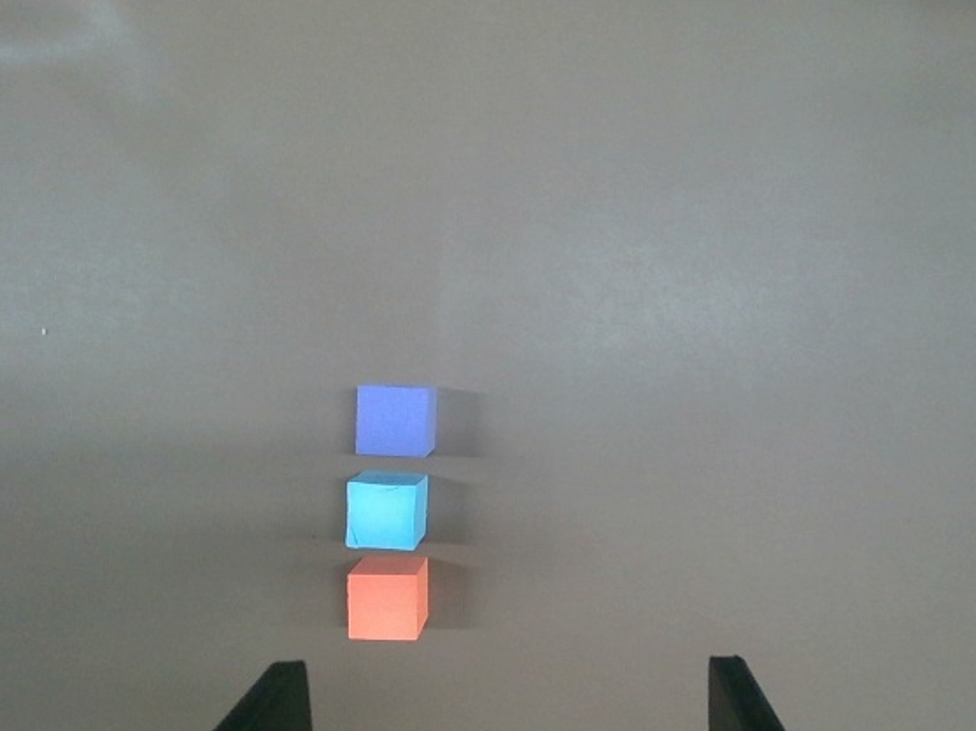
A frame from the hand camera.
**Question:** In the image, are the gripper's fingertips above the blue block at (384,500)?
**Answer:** no

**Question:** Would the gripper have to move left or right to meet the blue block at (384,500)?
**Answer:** left

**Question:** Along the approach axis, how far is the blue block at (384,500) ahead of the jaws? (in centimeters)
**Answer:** 42.6

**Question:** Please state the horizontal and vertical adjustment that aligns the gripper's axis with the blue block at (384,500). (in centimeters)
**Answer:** 13.4 left, then 5.7 down

